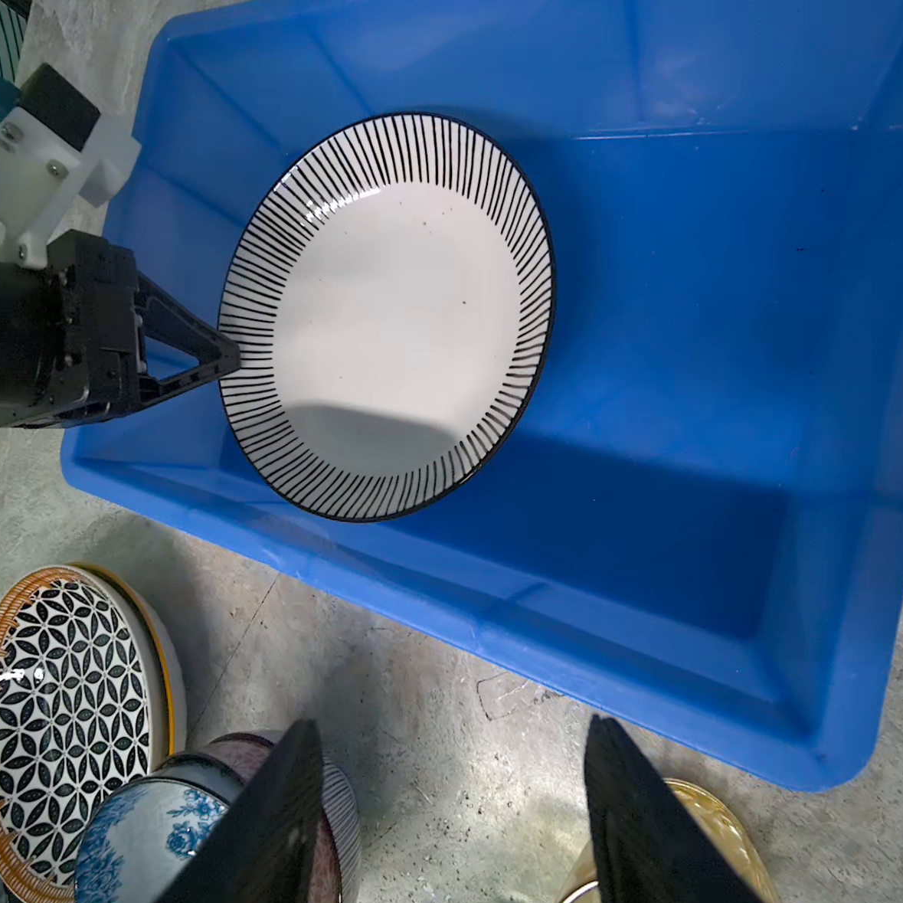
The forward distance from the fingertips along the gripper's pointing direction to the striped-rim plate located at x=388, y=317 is 9.4 in.
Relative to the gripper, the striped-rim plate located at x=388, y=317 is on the left.
